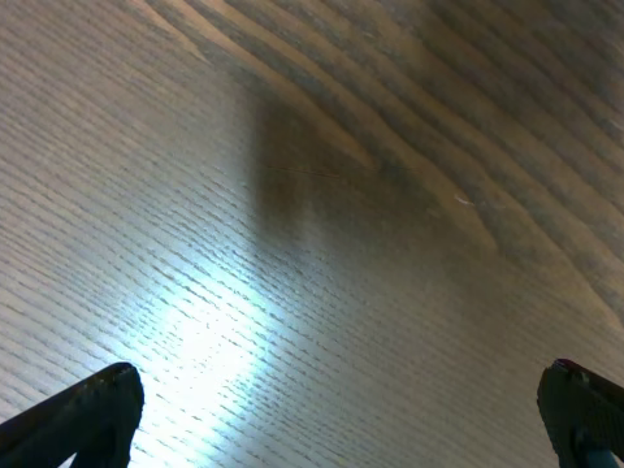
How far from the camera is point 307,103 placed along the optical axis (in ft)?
0.533

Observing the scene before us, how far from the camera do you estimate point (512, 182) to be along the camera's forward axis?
0.545 feet

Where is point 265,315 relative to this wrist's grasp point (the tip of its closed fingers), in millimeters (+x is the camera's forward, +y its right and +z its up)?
(80, -25, 1)

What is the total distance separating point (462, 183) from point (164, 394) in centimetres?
15.1

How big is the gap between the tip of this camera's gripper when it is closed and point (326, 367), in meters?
0.087

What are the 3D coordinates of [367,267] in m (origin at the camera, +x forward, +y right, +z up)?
(0.172, 0.023, -0.014)

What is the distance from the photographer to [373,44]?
0.521ft

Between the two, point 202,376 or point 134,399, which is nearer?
point 134,399

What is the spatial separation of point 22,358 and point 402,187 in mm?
169

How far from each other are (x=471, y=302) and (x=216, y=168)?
11.8 cm

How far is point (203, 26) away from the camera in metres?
0.159

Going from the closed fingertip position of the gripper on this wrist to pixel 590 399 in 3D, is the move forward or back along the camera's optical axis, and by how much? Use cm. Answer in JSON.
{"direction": "back", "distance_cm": 2.1}

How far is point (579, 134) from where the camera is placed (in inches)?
6.41

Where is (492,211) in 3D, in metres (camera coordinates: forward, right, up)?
(0.168, 0.074, 0.009)

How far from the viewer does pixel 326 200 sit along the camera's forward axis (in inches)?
6.62

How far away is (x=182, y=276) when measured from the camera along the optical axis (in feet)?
0.568

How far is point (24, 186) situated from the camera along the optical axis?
16.9 cm

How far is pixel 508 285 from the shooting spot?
6.80 inches

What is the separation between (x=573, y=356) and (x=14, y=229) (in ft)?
0.780

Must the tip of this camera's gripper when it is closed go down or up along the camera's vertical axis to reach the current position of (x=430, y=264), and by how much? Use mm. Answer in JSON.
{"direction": "up", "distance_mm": 21}

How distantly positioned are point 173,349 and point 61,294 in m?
0.049

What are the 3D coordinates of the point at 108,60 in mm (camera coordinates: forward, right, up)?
(161, -75, 64)

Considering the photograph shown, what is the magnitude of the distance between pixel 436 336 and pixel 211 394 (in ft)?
0.323

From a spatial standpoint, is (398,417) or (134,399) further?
(398,417)
